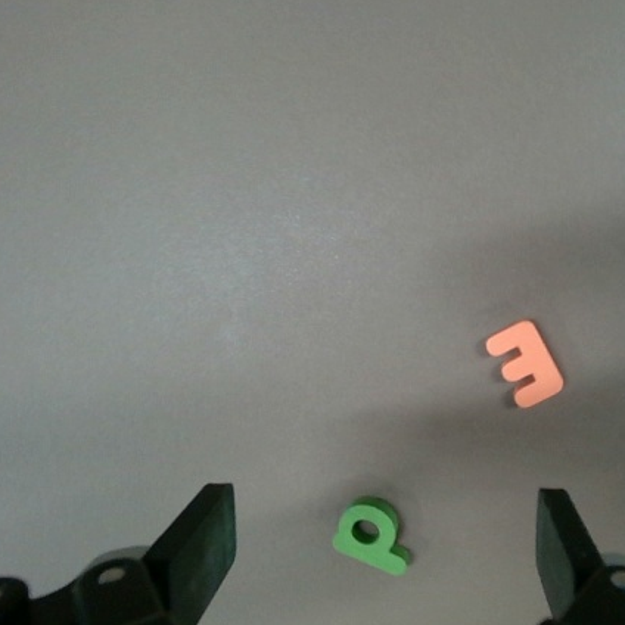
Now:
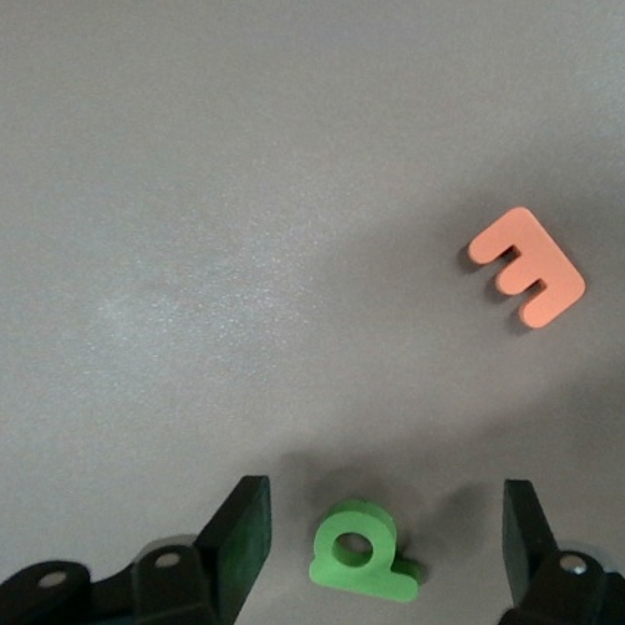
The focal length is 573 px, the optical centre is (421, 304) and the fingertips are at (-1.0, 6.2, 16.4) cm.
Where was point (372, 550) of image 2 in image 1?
[379, 535]
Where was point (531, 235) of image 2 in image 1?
[531, 342]
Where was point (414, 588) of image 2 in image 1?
[403, 567]
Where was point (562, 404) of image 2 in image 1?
[533, 462]
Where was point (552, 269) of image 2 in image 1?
[541, 368]
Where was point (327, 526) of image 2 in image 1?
[350, 512]
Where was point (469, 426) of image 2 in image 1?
[464, 464]
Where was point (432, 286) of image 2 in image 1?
[455, 361]
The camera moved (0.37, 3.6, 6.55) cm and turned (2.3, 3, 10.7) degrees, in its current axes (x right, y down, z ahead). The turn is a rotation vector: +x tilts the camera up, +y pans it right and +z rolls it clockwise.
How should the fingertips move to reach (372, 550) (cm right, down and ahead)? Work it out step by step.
Same point in image 1: (379, 535)
Lens distortion: small
Without the rotation = (379, 535) rotated by (-2.3, -3, -10.7) degrees = (395, 570)
Shift in x = 395 − 372 = 23 px
Pixels from centre = 395 − 421 = -26 px
Depth = (focal length × move right − pixels from centre × move ahead) / shift = (573 × 0.37 − (-26) × 6.55) / 23 = (212.01 − (-170.3)) / 23 = 382.31 / 23 = 16.6 cm
Right of the camera = (x − centre x) × depth / focal length = (372 − 421) × 16.6 / 573 = -1.4 cm
Down from the camera = (y − centre y) × depth / focal length = (550 − 304) × 16.6 / 573 = 7.1 cm
From the fingertips = (right, down, depth) − fingertips = (-1.4, 7.1, 16.6) − (-1.0, 6.2, 16.4) = (-0.4, 0.9, 0.2) cm
Is that point where the fingertips would close? yes
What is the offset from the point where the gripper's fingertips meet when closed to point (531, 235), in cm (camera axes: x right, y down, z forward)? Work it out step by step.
Same point in image 1: (531, 342)
Lens distortion: small
Without the rotation = (531, 342) rotated by (-2.3, -3, -10.7) degrees = (508, 346)
Shift in y = 346 − 235 = 111 px
Pixels from centre = 346 − 304 = 42 px
Depth = (focal length × move down − pixels from centre × move ahead) / shift = (573 × 3.6 − 42 × 6.55) / 111 = (2062.8 − 275.1) / 111 = 1787.7 / 111 = 16.1 cm
Right of the camera = (x − centre x) × depth / focal length = (531 − 421) × 16.1 / 573 = 3.1 cm
Down from the camera = (y − centre y) × depth / focal length = (235 − 304) × 16.1 / 573 = -1.9 cm
From the fingertips = (right, down, depth) − fingertips = (3.1, -1.9, 16.1) − (-1.0, 6.2, 16.4) = (4.1, -8.1, -0.3) cm
Is that point where the fingertips would close? no
